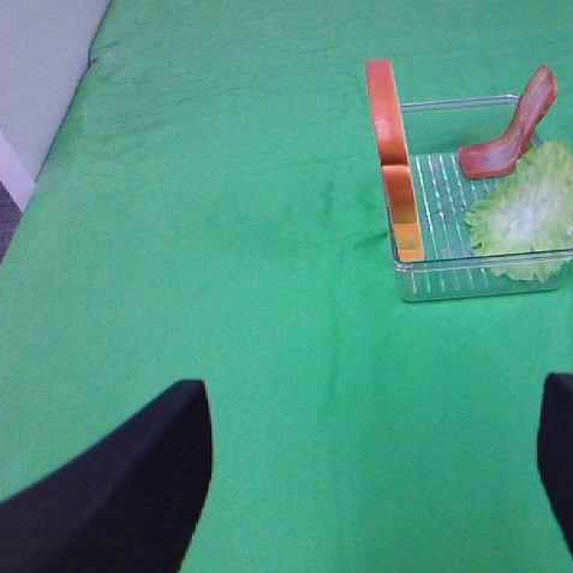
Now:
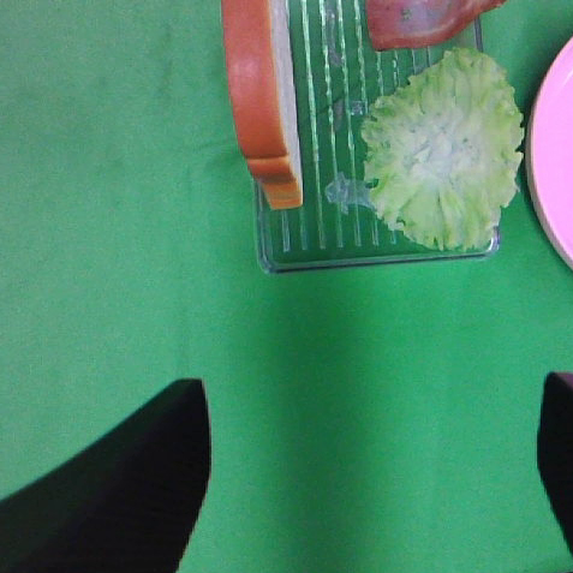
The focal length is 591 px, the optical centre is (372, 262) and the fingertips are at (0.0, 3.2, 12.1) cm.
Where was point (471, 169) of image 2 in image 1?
[550, 212]
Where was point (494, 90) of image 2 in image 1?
[553, 154]
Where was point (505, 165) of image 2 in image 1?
[570, 187]
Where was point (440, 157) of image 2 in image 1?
[527, 222]
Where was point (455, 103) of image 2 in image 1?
[530, 184]
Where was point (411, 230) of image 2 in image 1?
[513, 270]
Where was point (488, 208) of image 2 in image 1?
[567, 225]
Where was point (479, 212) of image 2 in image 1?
[562, 233]
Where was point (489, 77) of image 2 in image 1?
[547, 151]
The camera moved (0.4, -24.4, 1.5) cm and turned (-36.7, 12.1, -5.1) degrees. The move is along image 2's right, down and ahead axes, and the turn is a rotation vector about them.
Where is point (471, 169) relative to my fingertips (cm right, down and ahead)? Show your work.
Match in image 1: (550, 212)
Lens distortion: small
With the camera's turn undone = (550, 212) rotated by (36.7, -12.1, 5.1) degrees = (474, -229)
Parallax in y = -229 − 169 = -398 px
Pixels from centre = -229 − 262 = -491 px
Depth = (focal length × move down − pixels from centre × move ahead) / parallax = (591 × (-24.4) − (-491) × 1.5) / (-398) = (-14420.4 − (-736.5)) / (-398) = -13683.9 / (-398) = 34.4 cm
Right of the camera = (x − centre x) × depth / focal length = (471 − 372) × 34.4 / 591 = 5.8 cm
Down from the camera = (y − centre y) × depth / focal length = (169 − 262) × 34.4 / 591 = -5.4 cm
Offset = (right, down, depth) − fingertips = (5.8, -5.4, 34.4) − (0.0, 3.2, 12.1) = (5.8, -8.6, 22.3) cm
If I closed now, would that point be between the fingertips? no
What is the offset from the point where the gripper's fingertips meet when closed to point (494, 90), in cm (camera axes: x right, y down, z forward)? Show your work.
Match in image 1: (553, 154)
Lens distortion: small
With the camera's turn undone = (553, 154) rotated by (36.7, -12.1, 5.1) degrees = (497, -328)
Parallax in y = -328 − 90 = -418 px
Pixels from centre = -328 − 262 = -590 px
Depth = (focal length × move down − pixels from centre × move ahead) / parallax = (591 × (-24.4) − (-590) × 1.5) / (-418) = (-14420.4 − (-885)) / (-418) = -13535.4 / (-418) = 32.4 cm
Right of the camera = (x − centre x) × depth / focal length = (494 − 372) × 32.4 / 591 = 6.7 cm
Down from the camera = (y − centre y) × depth / focal length = (90 − 262) × 32.4 / 591 = -9.4 cm
Offset = (right, down, depth) − fingertips = (6.7, -9.4, 32.4) − (0.0, 3.2, 12.1) = (6.7, -12.6, 20.3) cm
If I closed now, would that point be between the fingertips? no
